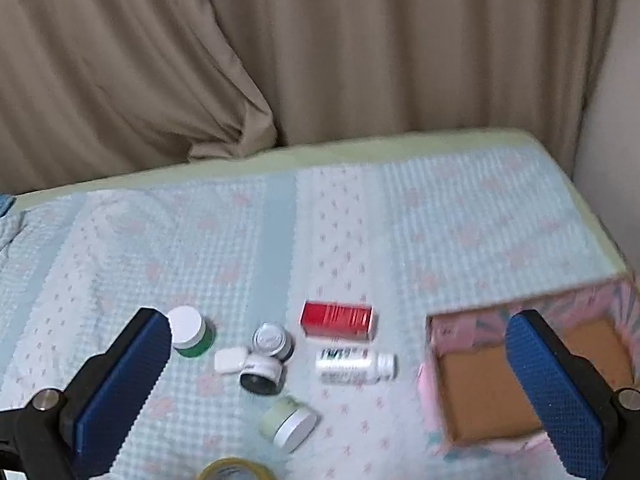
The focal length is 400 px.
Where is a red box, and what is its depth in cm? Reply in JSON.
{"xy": [337, 319], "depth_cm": 60.9}
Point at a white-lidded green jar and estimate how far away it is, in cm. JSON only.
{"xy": [190, 330], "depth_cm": 61.8}
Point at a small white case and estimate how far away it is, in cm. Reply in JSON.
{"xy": [230, 361], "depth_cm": 59.0}
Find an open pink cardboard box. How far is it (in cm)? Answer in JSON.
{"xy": [472, 400], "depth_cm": 49.0}
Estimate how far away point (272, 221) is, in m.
0.81
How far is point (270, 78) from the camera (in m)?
0.92
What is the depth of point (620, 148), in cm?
78.0
